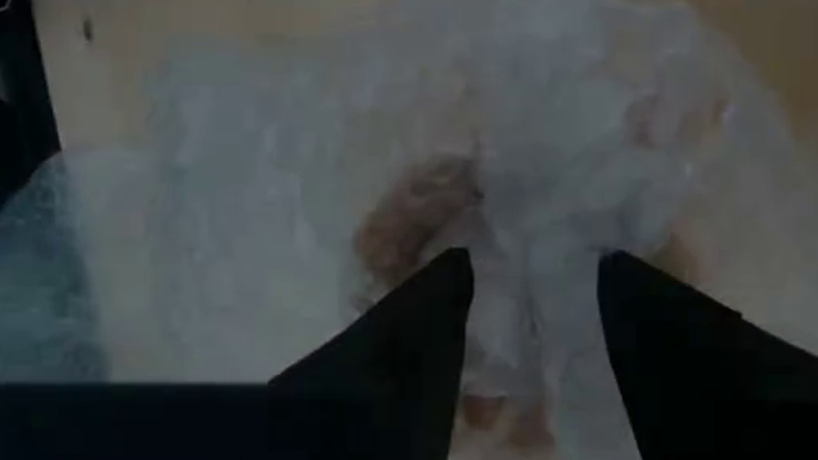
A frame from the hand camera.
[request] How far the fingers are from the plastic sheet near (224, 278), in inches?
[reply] About 6.7 inches.
